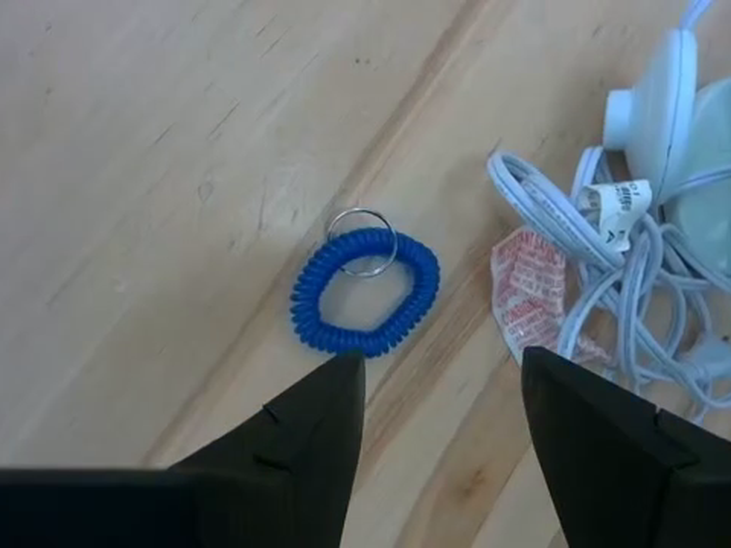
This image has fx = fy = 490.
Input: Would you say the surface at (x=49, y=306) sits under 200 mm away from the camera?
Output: Yes.
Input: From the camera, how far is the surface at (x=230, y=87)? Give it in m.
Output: 0.155 m.
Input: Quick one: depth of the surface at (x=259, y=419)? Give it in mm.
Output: 72 mm.
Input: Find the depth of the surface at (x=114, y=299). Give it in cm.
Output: 15.0 cm.
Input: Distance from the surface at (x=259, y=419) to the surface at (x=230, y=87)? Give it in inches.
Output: 4.6 in.
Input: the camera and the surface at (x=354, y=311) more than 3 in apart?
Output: Yes.
